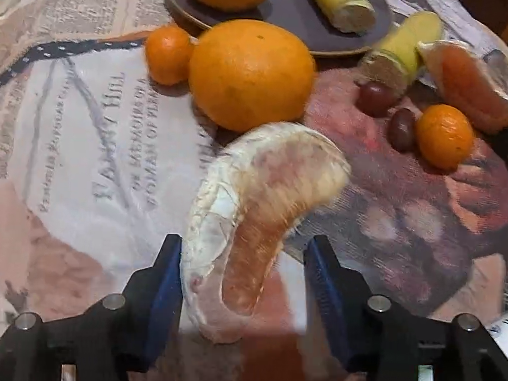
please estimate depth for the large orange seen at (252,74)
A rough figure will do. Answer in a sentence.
The camera sees the large orange seen at (252,74) at a depth of 5 inches.
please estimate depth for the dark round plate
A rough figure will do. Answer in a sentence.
The camera sees the dark round plate at a depth of 9 inches.
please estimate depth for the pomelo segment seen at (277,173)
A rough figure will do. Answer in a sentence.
The camera sees the pomelo segment seen at (277,173) at a depth of 5 inches.
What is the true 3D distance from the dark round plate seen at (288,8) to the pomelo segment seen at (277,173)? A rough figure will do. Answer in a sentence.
The straight-line distance between the dark round plate seen at (288,8) and the pomelo segment seen at (277,173) is 7 inches.
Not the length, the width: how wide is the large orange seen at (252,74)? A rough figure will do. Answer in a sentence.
The real-world width of the large orange seen at (252,74) is close to 2 inches.
